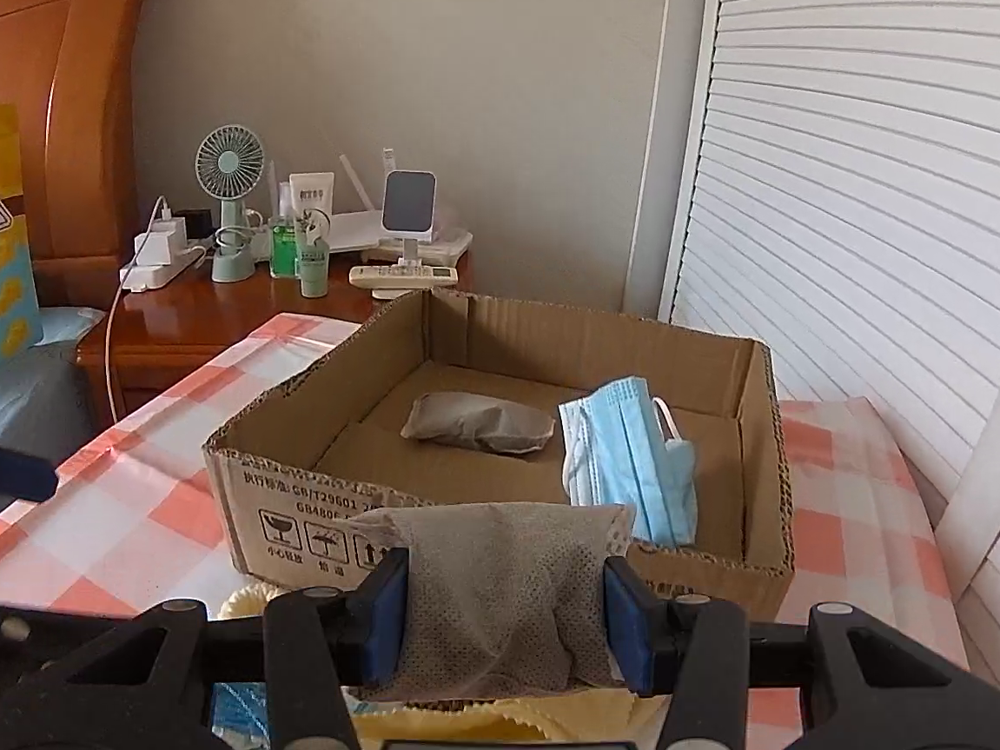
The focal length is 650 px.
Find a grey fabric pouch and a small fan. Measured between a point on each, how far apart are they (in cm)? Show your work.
Grey fabric pouch: pixel (485, 422), depth ≈ 38.6 cm
Small fan: pixel (228, 163), depth ≈ 76.4 cm
Difference in the image plane ≈ 49.8 cm
Depth difference = 76.4 − 38.6 = 37.8 cm
Distance = √(difference in the image plane² + depth difference²) = √(49.8² + 37.8²) = 62.5 cm
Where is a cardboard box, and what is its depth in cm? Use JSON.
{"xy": [321, 450], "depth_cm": 37.3}
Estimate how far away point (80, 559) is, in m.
0.299
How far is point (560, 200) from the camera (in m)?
1.025
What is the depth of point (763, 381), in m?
0.380
